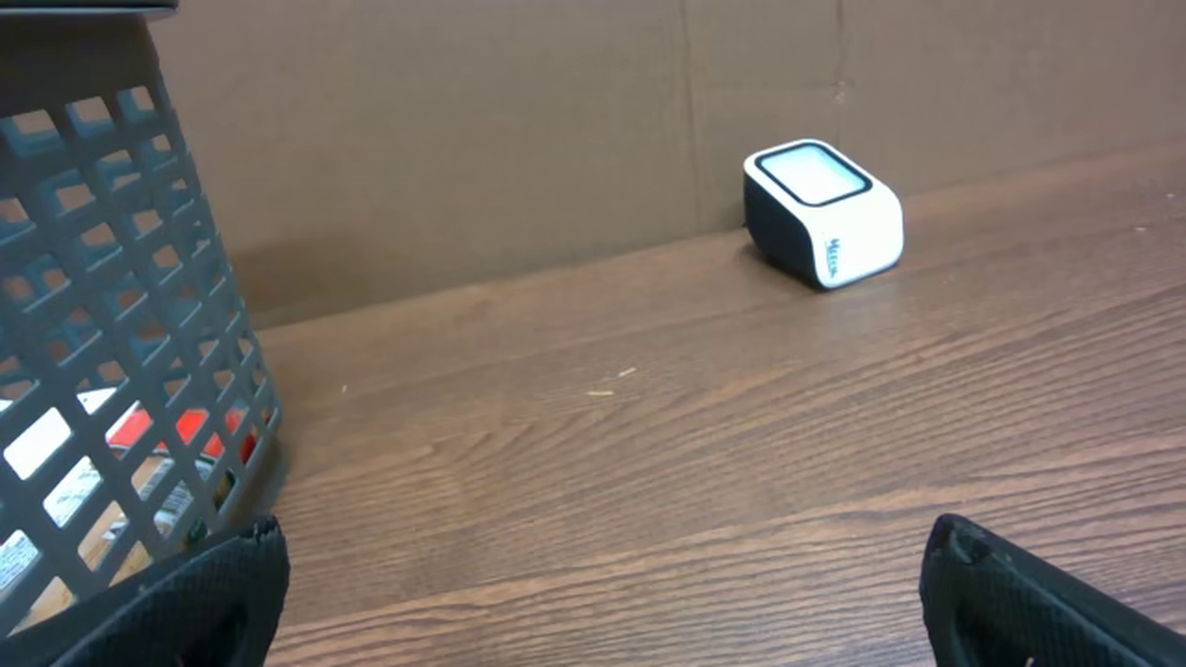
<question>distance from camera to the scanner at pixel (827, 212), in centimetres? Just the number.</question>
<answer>47</answer>
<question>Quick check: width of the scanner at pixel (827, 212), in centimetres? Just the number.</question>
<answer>12</answer>
